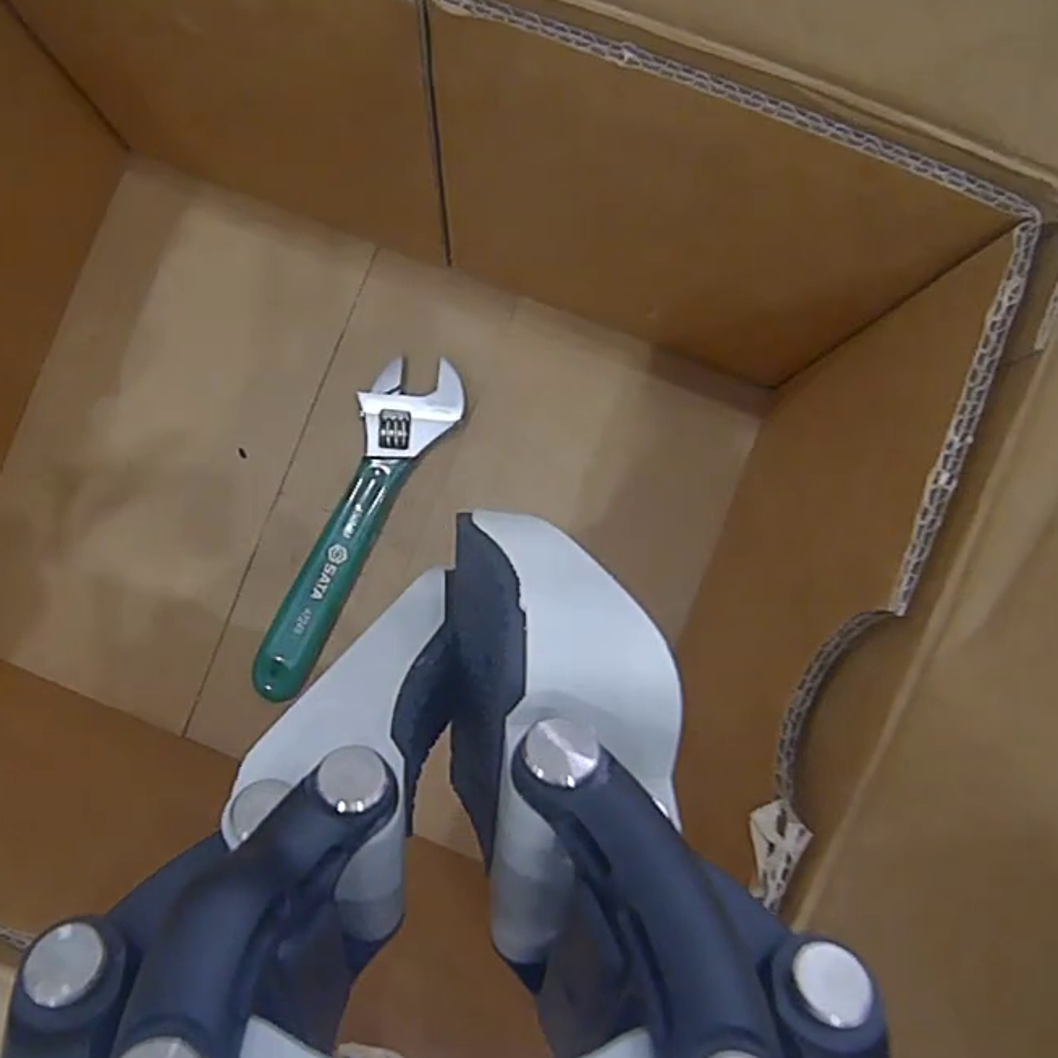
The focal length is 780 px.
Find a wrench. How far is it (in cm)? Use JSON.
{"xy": [358, 521], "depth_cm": 31.0}
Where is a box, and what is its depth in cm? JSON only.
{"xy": [592, 156], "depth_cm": 20.3}
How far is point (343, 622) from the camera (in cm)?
32.0
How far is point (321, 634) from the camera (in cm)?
31.4
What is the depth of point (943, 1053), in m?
0.133
